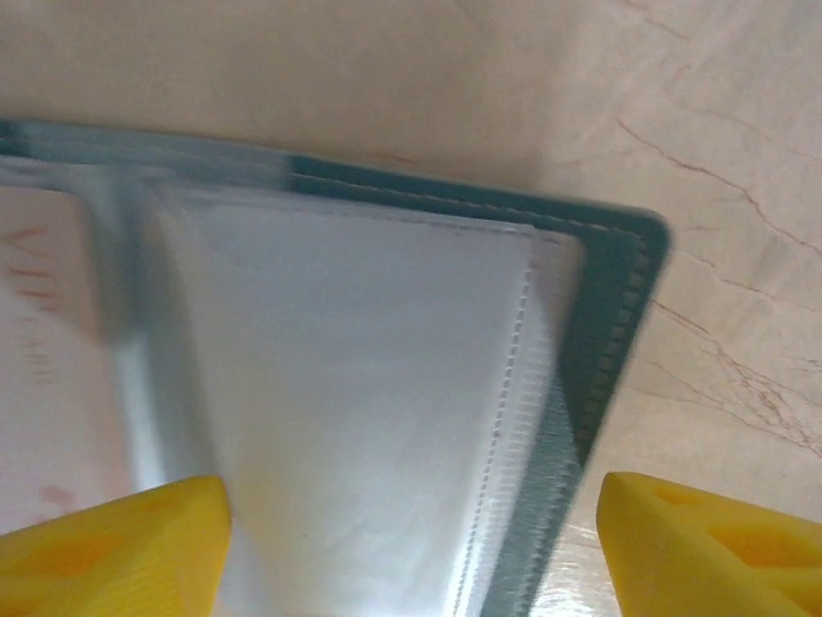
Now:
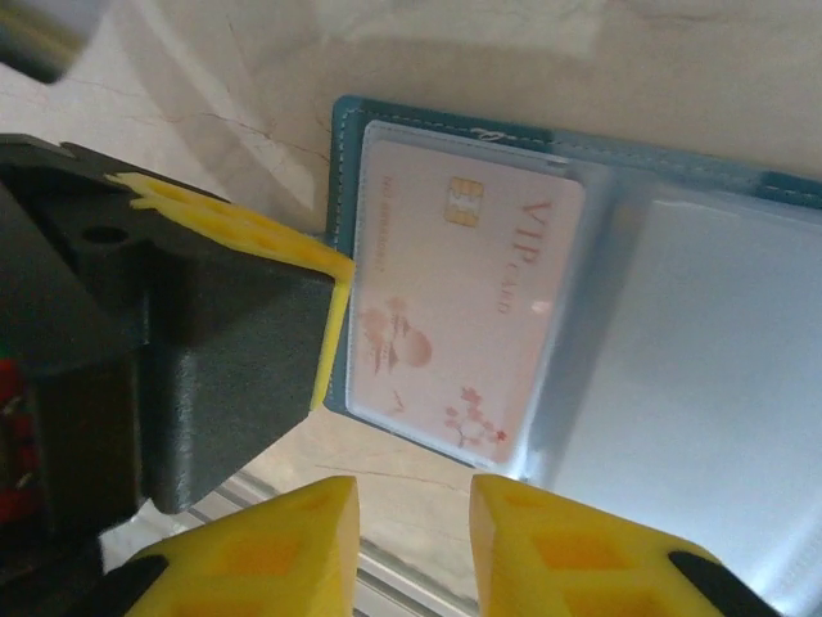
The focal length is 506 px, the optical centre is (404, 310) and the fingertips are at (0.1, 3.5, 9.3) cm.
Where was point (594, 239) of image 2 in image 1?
[121, 264]
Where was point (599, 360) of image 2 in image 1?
[209, 403]
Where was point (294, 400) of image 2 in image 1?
out of view
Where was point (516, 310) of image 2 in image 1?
[64, 375]
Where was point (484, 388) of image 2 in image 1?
[68, 480]
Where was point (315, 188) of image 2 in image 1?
out of view
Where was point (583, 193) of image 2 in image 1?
[76, 206]
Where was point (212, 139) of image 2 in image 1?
out of view
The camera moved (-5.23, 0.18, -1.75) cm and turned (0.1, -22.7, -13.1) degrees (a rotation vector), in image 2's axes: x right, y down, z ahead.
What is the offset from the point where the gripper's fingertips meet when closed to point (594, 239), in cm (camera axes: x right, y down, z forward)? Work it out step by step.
Match in image 1: (121, 264)
Lens distortion: small
Corrected for the turn = (121, 264) rotated by (-0.1, 22.7, 13.1) degrees = (360, 236)
Disparity in x = 360 − 594 = -234 px
Pixels from centre = 360 − 404 = -44 px
Depth = (focal length × move right − pixels from centre × move ahead) ÷ disparity = (506 × (-5.23) − (-44) × (-1.75)) ÷ (-234) = (-2646.38 − 77) ÷ (-234) = -2723.38 ÷ (-234) = 11.6 cm
Right of the camera = (x − centre x) × depth ÷ focal length = (594 − 404) × 11.6 ÷ 506 = 4.4 cm
Down from the camera = (y − centre y) × depth ÷ focal length = (239 − 310) × 11.6 ÷ 506 = -1.6 cm
Offset = (right, down, depth) − fingertips = (4.4, -1.6, 11.6) − (0.1, 3.5, 9.3) = (4.3, -5.1, 2.3) cm
Between the fingers? no
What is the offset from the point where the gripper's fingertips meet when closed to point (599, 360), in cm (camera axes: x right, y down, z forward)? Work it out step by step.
Match in image 1: (209, 403)
Lens distortion: small
Corrected for the turn = (209, 403) rotated by (-0.1, 22.7, 13.1) degrees = (402, 376)
Disparity in x = 402 − 599 = -197 px
Pixels from centre = 402 − 404 = -2 px
Depth = (focal length × move right − pixels from centre × move ahead) ÷ disparity = (506 × (-5.23) − (-2) × (-1.75)) ÷ (-197) = (-2646.38 − 3.5) ÷ (-197) = -2649.88 ÷ (-197) = 13.5 cm
Right of the camera = (x − centre x) × depth ÷ focal length = (599 − 404) × 13.5 ÷ 506 = 5.2 cm
Down from the camera = (y − centre y) × depth ÷ focal length = (360 − 310) × 13.5 ÷ 506 = 1.3 cm
Offset = (right, down, depth) − fingertips = (5.2, 1.3, 13.5) − (0.1, 3.5, 9.3) = (5.1, -2.2, 4.2) cm
Between the fingers? no
